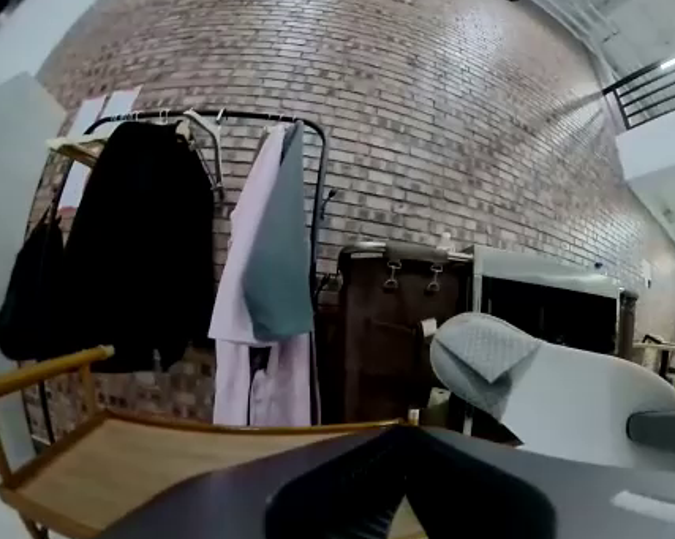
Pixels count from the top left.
> Please report the distance between the lens and the brick wall at (422, 101). Round it.
Estimated at 44 in.
> nearer the camera? the spot at (603, 168) or the clothes rail at (256, 116)
Should be the clothes rail at (256, 116).
> From the camera, how far is the spot at (381, 101)? Round it.
Approximately 43 in.
> Need the camera-distance difference: the spot at (501, 169) minus the spot at (617, 310). Round it.
By about 25 in.
> how far past the spot at (424, 211) is the spot at (550, 166), depth-wise
Round it.
It's 6 in farther away.
